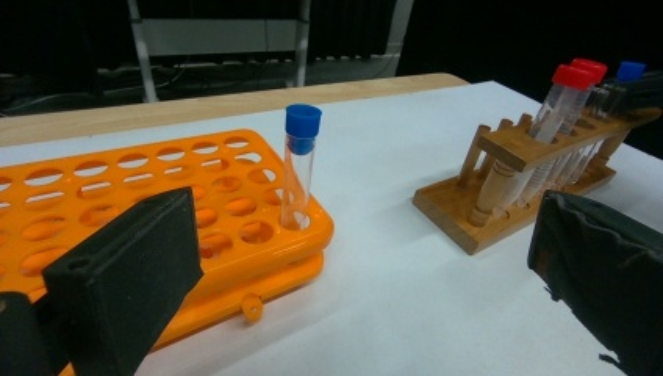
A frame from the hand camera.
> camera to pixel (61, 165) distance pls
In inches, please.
Somewhere near 7.9 inches.
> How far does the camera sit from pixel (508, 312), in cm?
Depth: 22.0 centimeters.
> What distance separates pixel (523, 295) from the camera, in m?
It's roughly 0.233 meters from the lens.
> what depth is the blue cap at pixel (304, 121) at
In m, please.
0.150 meters.
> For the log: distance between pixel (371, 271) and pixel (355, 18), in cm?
About 242.3 centimeters, straight-line.
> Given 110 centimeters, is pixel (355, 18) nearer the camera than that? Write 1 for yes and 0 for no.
0
